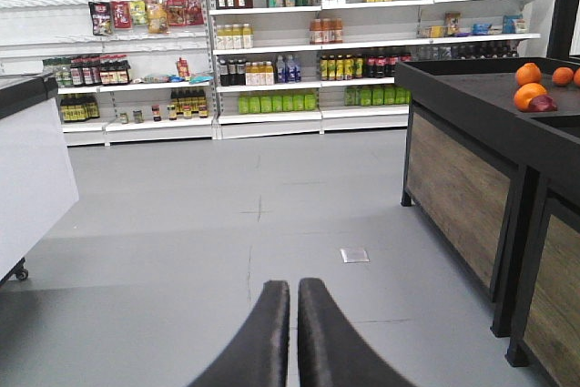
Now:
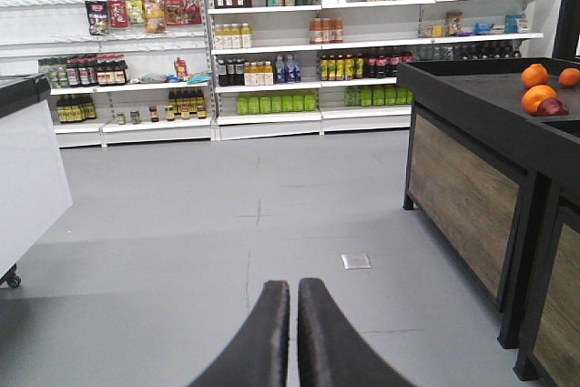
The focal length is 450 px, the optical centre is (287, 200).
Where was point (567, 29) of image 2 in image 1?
[561, 29]
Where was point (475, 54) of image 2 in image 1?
[473, 54]
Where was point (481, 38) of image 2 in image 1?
[478, 39]
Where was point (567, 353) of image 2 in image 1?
[555, 338]
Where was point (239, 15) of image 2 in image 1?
[240, 15]
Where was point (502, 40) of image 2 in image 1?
[499, 40]
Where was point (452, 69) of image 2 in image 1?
[449, 69]
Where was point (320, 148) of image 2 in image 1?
[321, 147]
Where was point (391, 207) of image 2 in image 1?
[390, 203]
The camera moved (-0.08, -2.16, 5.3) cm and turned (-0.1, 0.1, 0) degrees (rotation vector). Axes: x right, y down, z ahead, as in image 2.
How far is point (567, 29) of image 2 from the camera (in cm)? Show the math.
In image 1: (561, 29)
Lens distortion: small
Corrected for the turn = (561, 29) rotated by (0.1, -0.1, 0) degrees = (560, 28)
Shift in x = 560 - 567 = -7 px, too small to triangulate
Depth ≈ 211.2 cm
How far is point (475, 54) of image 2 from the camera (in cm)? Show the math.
In image 1: (473, 54)
Lens distortion: small
Corrected for the turn = (473, 54) rotated by (0.1, -0.1, 0) degrees = (472, 53)
Shift in x = 472 - 475 = -3 px, too small to triangulate
Depth ≈ 384.9 cm
